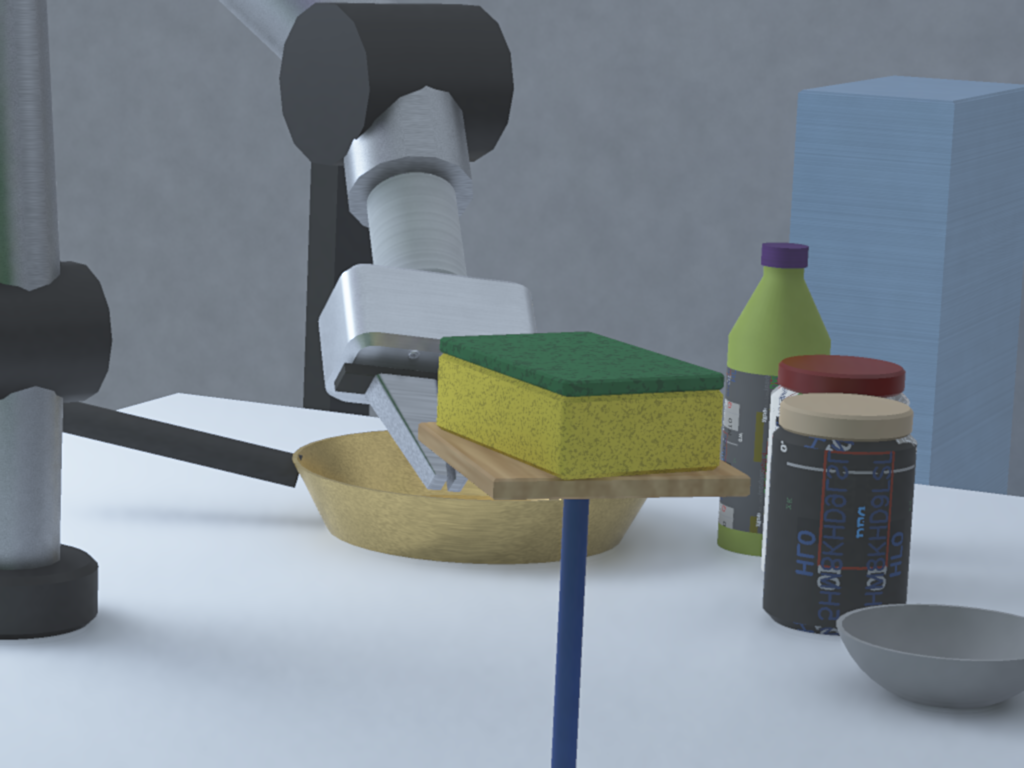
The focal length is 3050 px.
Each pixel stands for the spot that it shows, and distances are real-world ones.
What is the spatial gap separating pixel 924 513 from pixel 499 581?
389mm

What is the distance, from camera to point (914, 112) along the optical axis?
3768 millimetres

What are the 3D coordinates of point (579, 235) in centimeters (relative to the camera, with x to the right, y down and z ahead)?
(10.3, -22.7, 466.3)

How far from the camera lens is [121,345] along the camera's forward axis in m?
5.031

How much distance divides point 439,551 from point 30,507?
1.018ft

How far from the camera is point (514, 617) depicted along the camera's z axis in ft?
5.780

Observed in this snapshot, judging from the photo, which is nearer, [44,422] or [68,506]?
[44,422]

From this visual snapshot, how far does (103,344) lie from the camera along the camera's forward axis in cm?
167.3

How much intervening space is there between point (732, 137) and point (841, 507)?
2842 mm

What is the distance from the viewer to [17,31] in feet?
5.406

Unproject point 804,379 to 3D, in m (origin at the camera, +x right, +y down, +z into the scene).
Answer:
(0.176, -0.003, 1.837)

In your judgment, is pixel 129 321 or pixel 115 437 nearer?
pixel 115 437

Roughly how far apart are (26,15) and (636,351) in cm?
60.3

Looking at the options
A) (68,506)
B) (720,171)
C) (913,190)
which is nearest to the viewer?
(68,506)

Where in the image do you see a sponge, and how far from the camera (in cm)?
[580,404], 109.8 cm

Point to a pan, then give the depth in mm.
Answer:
[368,508], 1891 mm

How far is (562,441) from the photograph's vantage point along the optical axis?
1.100 metres

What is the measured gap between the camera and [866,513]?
5.694 ft

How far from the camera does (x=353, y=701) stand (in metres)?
1.571
